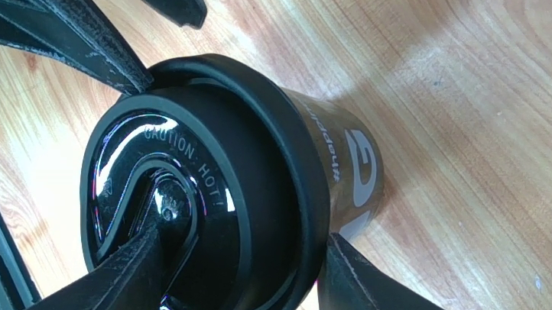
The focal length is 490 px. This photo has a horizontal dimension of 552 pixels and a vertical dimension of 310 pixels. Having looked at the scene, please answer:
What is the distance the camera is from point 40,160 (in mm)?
339

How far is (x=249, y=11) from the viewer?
0.798ft

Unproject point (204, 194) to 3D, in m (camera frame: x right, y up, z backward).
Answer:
(-0.019, -0.010, -0.129)

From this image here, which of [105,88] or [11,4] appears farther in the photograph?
[105,88]

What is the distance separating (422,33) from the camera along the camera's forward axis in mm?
204

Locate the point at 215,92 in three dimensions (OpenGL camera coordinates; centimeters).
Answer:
(-1.7, 1.7, -13.4)

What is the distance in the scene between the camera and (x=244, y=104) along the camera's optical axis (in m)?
0.133

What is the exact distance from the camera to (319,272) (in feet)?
0.422

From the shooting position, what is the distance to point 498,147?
0.633 ft

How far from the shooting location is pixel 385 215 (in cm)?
21.6

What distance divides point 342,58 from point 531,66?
0.239ft

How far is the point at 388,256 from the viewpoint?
0.712ft

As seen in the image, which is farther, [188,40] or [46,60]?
[46,60]

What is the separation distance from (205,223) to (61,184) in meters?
0.238

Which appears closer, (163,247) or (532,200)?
(163,247)

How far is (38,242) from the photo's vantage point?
0.350 m

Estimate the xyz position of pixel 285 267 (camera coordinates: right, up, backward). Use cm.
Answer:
(0.2, -3.0, -12.8)

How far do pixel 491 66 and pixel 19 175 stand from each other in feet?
1.051

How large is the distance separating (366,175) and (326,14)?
80mm

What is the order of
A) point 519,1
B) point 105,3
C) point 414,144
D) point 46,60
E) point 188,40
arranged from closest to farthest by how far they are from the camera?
1. point 519,1
2. point 414,144
3. point 188,40
4. point 105,3
5. point 46,60

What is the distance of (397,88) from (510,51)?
43mm

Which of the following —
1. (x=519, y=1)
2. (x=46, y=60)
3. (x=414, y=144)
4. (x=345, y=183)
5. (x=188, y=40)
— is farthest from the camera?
(x=46, y=60)
